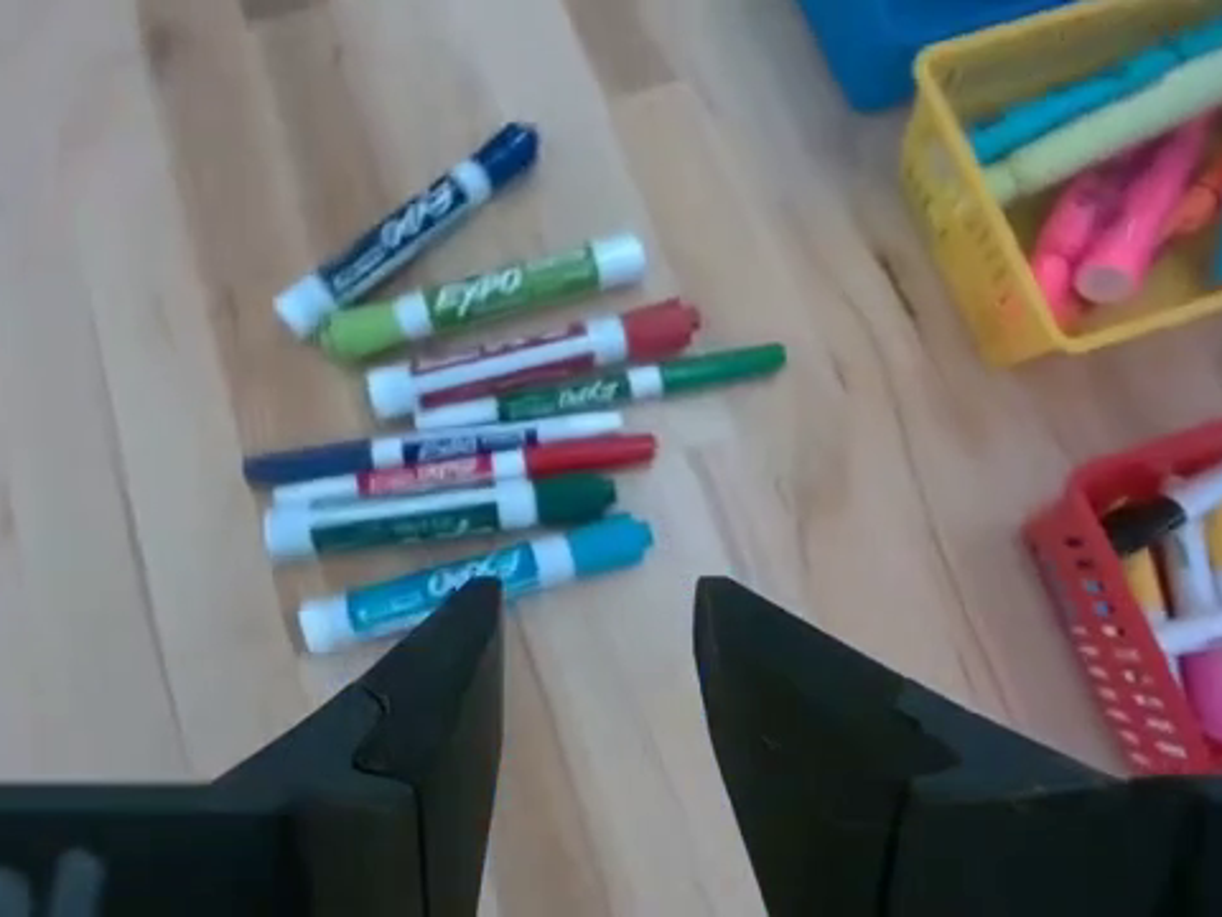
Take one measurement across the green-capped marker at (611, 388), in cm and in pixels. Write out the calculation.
Real size ~ 13.5 cm
Opposite edges: (416, 424), (784, 357)
Size in the image = sqrt((784 - 416)**2 + (424 - 357)**2) = 374 px
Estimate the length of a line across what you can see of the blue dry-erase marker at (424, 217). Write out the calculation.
Real size ~ 12.0 cm
Opposite edges: (285, 322), (536, 134)
Size in the image = sqrt((536 - 285)**2 + (322 - 134)**2) = 314 px
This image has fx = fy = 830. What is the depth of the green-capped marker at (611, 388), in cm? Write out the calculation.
Depth = focal length * real size / size in the image = 830 * 13.5 / 374 = 30.0 cm
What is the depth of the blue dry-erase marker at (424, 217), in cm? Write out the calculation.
Depth = focal length * real size / size in the image = 830 * 12.0 / 314 = 31.7 cm
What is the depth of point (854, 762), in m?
0.065
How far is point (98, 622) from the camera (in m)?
0.293
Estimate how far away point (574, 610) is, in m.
0.290
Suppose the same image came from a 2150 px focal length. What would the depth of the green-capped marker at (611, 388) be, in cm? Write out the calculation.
Depth = focal length * real size / size in the image = 2150 * 13.5 / 374 = 77.6 cm
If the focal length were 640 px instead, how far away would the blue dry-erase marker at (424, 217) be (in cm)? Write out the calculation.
Depth = focal length * real size / size in the image = 640 * 12.0 / 314 = 24.5 cm
